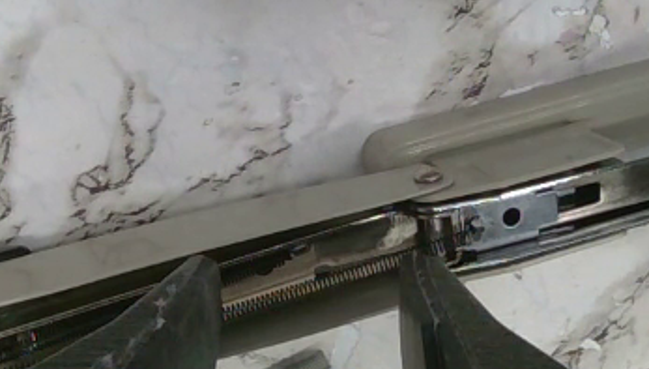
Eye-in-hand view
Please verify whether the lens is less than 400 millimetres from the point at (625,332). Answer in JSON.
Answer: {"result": true}
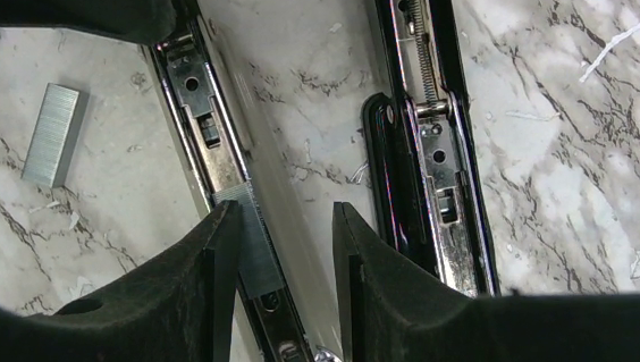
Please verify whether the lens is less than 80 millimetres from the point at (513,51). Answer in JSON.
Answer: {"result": false}
